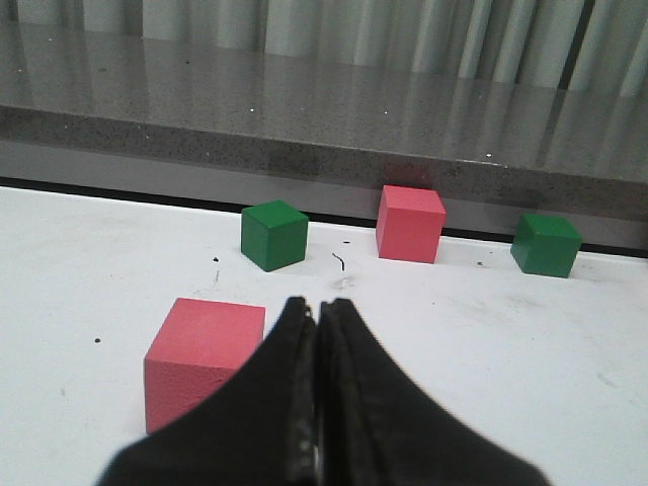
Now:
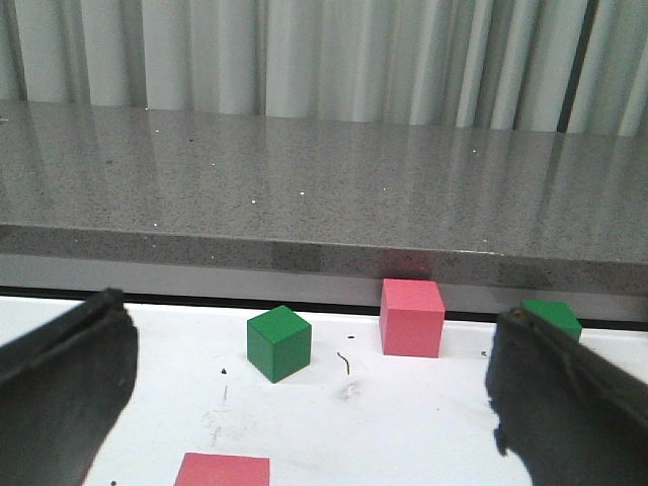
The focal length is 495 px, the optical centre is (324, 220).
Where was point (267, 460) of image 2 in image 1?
[263, 309]
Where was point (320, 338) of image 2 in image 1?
[315, 241]
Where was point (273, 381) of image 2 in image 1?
[267, 270]
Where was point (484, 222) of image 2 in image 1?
[487, 143]
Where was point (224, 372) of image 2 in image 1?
[216, 260]
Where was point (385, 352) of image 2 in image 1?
[380, 255]
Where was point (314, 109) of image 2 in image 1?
[314, 51]
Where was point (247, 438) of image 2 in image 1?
hidden
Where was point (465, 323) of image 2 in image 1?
[461, 239]
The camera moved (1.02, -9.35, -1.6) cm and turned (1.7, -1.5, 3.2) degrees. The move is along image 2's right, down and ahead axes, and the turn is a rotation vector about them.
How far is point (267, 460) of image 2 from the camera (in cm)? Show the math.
Match in image 1: (263, 309)
Lens distortion: small
With the camera's turn undone = (263, 309) rotated by (-1.7, 1.5, -3.2) degrees = (281, 327)
Parallax in y = 327 − 460 = -133 px
Pixels from centre = 327 − 220 = 107 px
Depth = (focal length × move down − pixels from centre × move ahead) / parallax = (495 × (-9.35) − 107 × (-1.6)) / (-133) = (-4628.25 − (-171.2)) / (-133) = -4457.05 / (-133) = 33.5 cm
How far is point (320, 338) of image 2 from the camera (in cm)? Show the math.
Match in image 1: (315, 241)
Lens distortion: small
With the camera's turn undone = (315, 241) rotated by (-1.7, 1.5, -3.2) degrees = (330, 256)
Parallax in y = 256 − 338 = -82 px
Pixels from centre = 256 − 220 = 36 px
Depth = (focal length × move down − pixels from centre × move ahead) / parallax = (495 × (-9.35) − 36 × (-1.6)) / (-82) = (-4628.25 − (-57.6)) / (-82) = -4570.65 / (-82) = 55.7 cm
